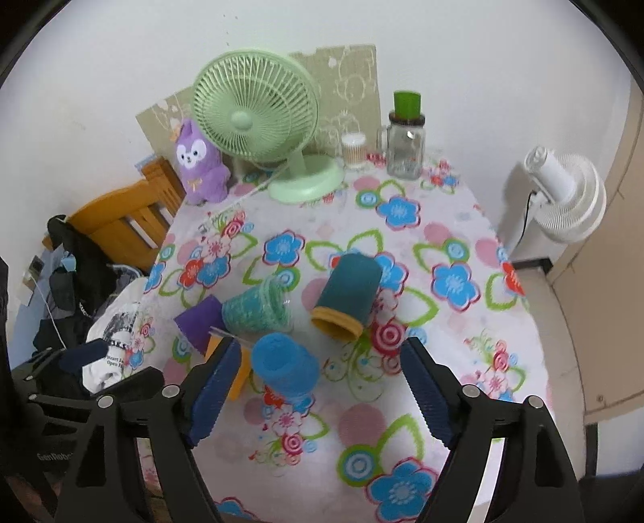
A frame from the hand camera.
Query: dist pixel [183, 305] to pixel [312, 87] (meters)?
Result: 0.416 meters
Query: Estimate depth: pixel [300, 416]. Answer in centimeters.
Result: 27.1 centimeters
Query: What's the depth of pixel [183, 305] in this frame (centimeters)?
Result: 39.9 centimeters
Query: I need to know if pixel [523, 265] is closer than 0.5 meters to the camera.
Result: No
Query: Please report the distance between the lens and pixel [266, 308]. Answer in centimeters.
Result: 29.3 centimeters
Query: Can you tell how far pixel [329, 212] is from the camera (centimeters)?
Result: 46.0 centimeters
